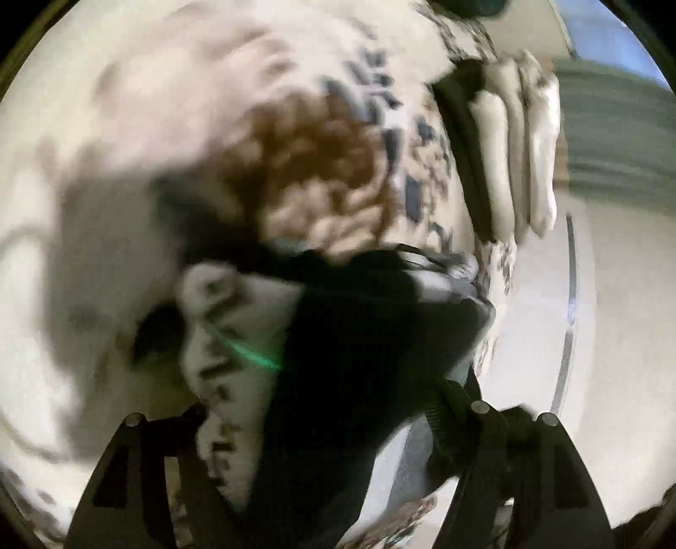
Which of the large brown flower seen at (320, 156) and point (178, 320) is the camera farther from?
The large brown flower seen at (320, 156) is the more distant one.

Which of point (531, 267) and point (191, 357) is the camera farther from?
Point (531, 267) is the more distant one.

Which of point (511, 94) and point (339, 154) is the camera farther from?
Point (511, 94) is the more distant one.

Work out how far point (211, 207) is from the camera's viewpoint.
It's about 3.4 in away.

Can you tell how far point (246, 247) is from the camera?
3.9 in, roughly.

Determine the distance from the large brown flower seen at (320, 156) to point (339, 154).
It comes to 0.6 in.

Estimate how far point (178, 320) lies from point (211, 207) in the physical scene.
Roughly 1.7 in in a straight line.

